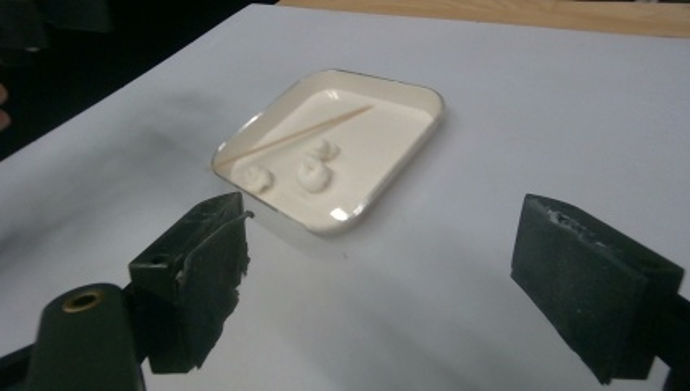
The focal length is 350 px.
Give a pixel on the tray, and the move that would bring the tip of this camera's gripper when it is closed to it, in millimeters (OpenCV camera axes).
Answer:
[407, 92], offset (43, -93, 174)

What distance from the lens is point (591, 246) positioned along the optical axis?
0.221 ft

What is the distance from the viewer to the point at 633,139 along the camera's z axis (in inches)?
8.56

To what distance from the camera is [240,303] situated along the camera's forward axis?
0.216m

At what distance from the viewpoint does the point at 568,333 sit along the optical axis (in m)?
0.073

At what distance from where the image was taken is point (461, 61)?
0.320m

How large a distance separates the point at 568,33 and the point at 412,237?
24.4 centimetres

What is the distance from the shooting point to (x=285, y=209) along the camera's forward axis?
254 mm

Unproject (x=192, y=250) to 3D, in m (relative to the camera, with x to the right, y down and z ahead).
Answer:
(-0.030, 0.011, 0.069)

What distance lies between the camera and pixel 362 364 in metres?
0.175

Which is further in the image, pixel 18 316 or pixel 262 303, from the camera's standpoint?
pixel 18 316

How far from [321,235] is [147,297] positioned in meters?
0.170

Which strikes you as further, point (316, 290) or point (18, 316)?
point (18, 316)

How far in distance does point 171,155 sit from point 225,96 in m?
0.094

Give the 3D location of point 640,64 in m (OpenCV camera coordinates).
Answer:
(0.218, -0.097, 0.258)

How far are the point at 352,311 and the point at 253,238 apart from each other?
0.093 meters

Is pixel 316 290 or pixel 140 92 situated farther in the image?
pixel 140 92

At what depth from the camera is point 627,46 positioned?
0.273 meters
